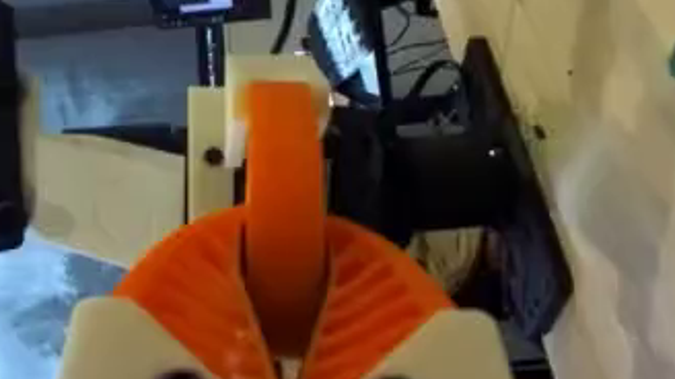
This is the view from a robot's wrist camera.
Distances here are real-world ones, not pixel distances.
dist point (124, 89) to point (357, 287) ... 2.741 m.
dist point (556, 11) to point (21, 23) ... 2.773 m.
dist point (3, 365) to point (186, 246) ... 2.435 m.
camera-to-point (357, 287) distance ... 0.166 m.
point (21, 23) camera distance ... 2.788 m.
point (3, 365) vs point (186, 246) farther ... Point (3, 365).
